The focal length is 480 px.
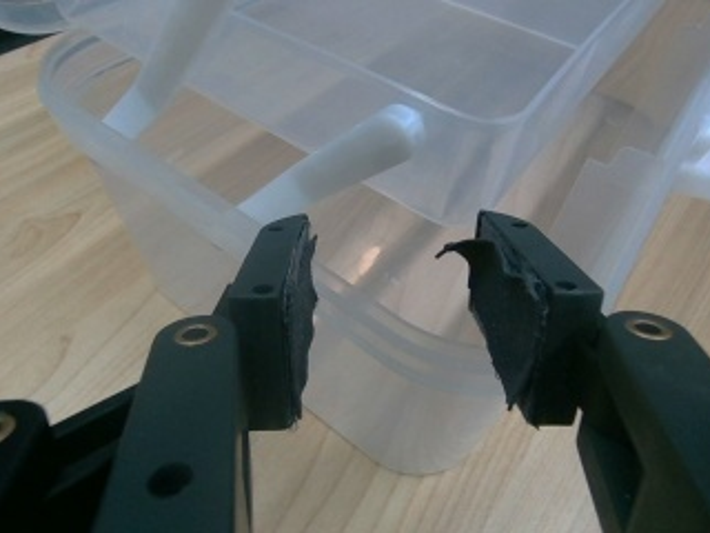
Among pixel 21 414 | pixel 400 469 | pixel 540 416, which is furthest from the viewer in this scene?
pixel 400 469

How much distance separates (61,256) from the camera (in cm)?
24.0

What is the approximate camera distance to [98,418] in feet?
0.224

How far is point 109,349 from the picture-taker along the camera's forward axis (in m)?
0.209

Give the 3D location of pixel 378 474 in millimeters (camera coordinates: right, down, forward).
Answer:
(9, 78, 181)

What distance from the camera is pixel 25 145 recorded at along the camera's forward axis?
29.0 centimetres

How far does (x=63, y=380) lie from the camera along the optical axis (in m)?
0.200

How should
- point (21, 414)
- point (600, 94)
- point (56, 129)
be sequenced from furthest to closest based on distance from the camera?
point (600, 94)
point (56, 129)
point (21, 414)

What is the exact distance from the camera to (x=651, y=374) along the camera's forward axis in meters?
0.065

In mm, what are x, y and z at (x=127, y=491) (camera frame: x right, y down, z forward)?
(-24, 23, 50)

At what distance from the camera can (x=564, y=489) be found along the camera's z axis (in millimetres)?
180

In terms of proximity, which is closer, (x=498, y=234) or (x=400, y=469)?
(x=498, y=234)

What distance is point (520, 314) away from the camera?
9.1 cm

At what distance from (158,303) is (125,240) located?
46 mm

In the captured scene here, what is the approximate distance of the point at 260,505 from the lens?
0.567 feet

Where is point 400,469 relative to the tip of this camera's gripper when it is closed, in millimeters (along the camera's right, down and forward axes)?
(6, 74, 68)

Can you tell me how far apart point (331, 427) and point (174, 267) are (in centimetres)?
9.5

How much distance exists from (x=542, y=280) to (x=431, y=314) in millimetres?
144

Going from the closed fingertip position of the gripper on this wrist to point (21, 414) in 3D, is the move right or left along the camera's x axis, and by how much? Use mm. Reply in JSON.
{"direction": "left", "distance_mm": 54}

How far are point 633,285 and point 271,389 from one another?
0.222 meters

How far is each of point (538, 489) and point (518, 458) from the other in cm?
1.3

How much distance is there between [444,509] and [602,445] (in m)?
0.116

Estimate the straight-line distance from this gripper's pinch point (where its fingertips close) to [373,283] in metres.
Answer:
0.124

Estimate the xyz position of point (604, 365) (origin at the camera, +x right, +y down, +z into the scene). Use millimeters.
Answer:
(39, 15, 74)

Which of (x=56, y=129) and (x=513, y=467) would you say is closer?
(x=513, y=467)

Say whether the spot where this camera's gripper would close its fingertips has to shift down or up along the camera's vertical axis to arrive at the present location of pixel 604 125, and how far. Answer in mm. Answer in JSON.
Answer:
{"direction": "up", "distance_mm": 98}

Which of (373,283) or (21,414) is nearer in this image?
(21,414)
